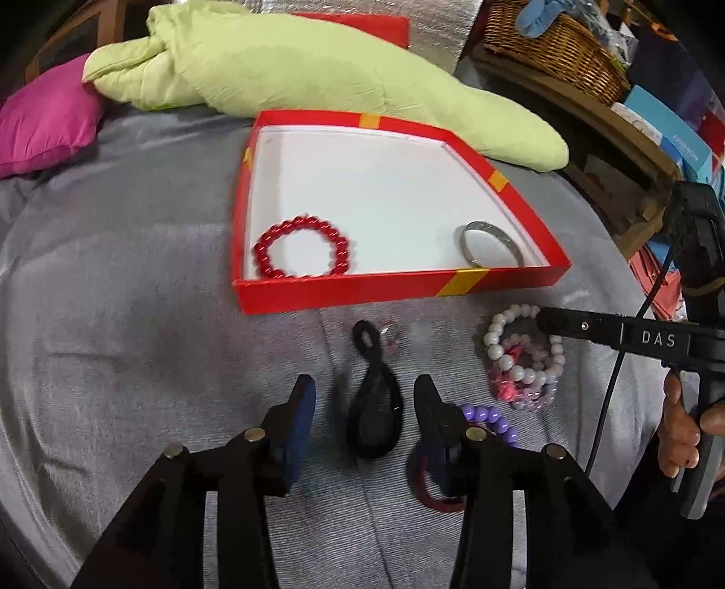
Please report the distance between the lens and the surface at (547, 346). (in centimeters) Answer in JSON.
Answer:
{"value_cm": 17.6}
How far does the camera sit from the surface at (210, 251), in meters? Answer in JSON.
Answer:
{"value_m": 0.168}
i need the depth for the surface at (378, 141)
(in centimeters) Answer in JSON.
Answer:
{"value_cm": 29.6}
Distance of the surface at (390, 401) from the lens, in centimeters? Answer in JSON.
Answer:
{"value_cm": 13.7}
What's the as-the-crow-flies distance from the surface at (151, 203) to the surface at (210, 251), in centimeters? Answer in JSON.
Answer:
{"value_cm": 10.4}
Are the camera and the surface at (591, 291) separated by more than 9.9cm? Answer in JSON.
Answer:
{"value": true}
